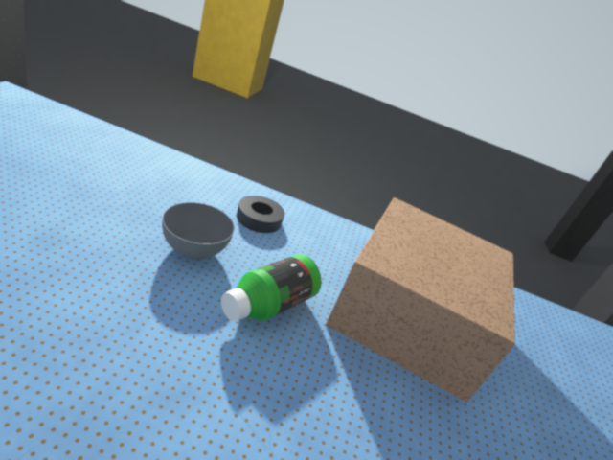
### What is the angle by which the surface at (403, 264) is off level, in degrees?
0°

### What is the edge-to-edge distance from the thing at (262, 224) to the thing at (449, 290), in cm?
12.3 centimetres

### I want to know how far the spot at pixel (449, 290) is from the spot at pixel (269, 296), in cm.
18.3 centimetres

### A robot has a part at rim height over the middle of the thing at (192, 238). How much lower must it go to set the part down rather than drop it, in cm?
3.5 centimetres

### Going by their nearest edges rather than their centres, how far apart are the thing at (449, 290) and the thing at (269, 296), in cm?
2.3 centimetres

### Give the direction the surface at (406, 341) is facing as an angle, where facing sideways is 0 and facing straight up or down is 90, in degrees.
0°

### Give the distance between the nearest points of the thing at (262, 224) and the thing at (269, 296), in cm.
9.1 centimetres

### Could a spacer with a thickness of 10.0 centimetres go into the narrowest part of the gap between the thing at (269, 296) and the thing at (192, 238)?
nope

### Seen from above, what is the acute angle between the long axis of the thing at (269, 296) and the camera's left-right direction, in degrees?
45°

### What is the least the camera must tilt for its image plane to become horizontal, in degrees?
58°

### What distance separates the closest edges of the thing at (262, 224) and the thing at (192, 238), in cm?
5.3 centimetres

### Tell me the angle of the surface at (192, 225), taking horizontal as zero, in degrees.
51°

